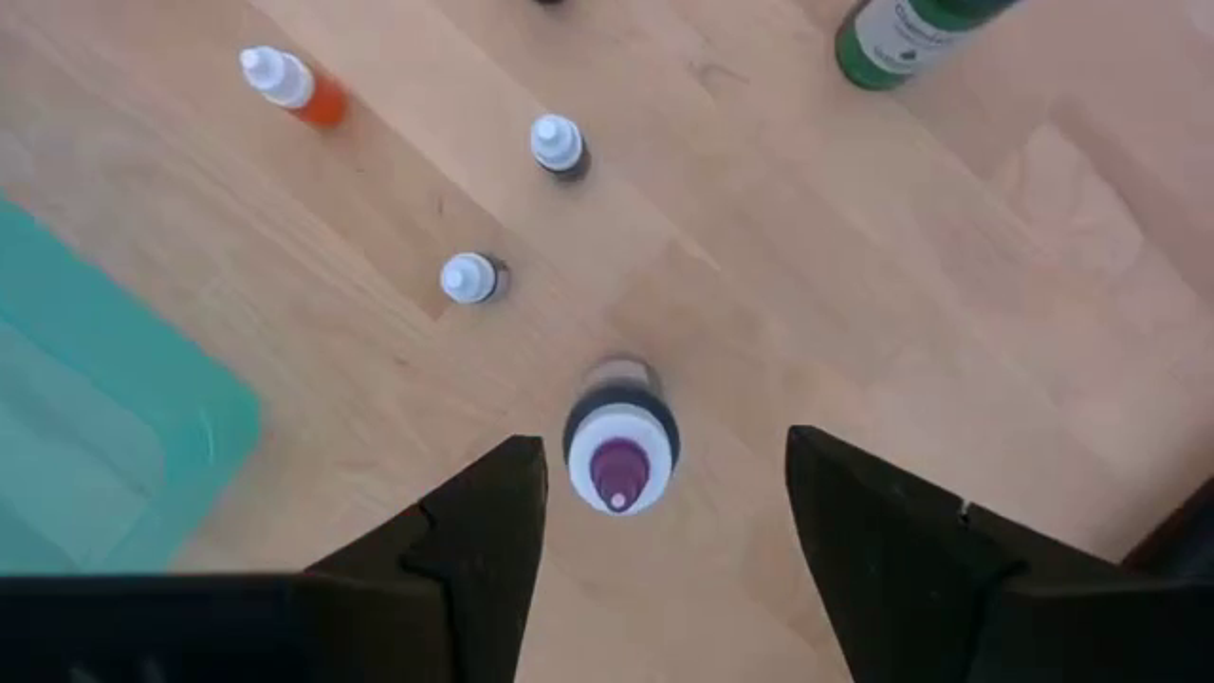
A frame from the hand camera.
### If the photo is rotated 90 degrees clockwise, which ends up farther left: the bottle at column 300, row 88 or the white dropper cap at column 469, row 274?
The white dropper cap.

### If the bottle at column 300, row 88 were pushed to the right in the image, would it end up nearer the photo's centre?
Yes.

